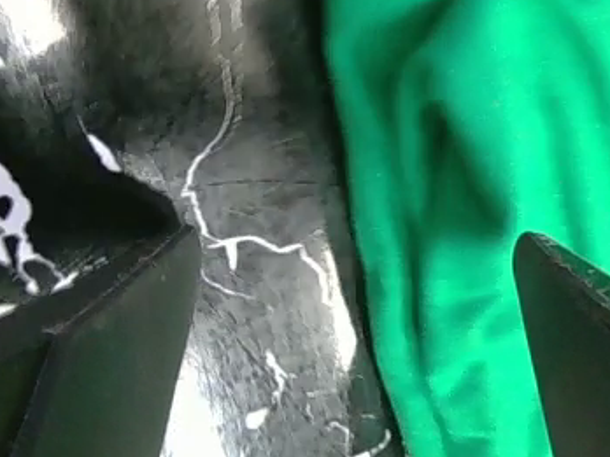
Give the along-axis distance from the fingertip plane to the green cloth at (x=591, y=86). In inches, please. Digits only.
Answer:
2.0
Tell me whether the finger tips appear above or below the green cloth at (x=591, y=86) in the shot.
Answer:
below
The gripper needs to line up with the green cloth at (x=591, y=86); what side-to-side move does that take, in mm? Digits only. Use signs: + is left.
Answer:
-61
